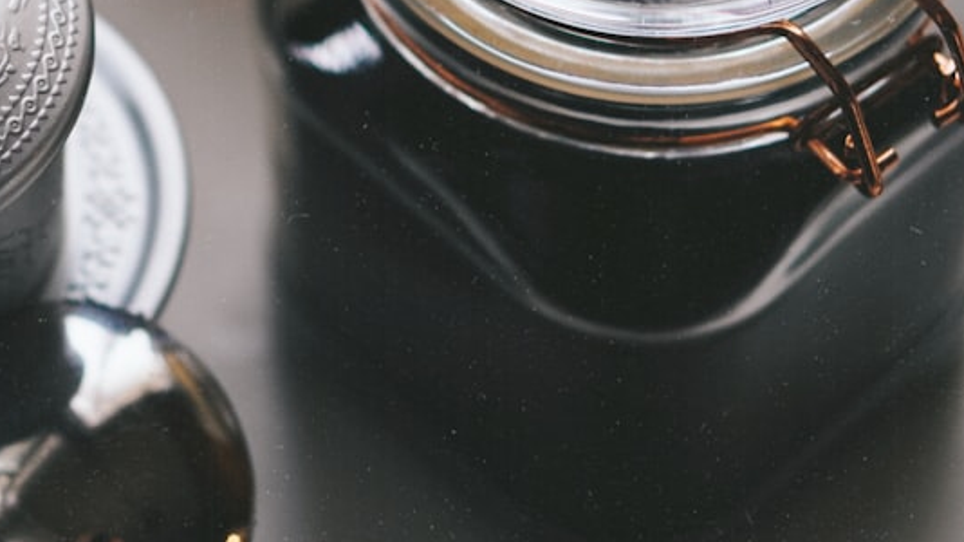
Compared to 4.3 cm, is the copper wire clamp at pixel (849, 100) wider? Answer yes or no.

No

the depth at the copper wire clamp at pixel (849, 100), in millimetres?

413

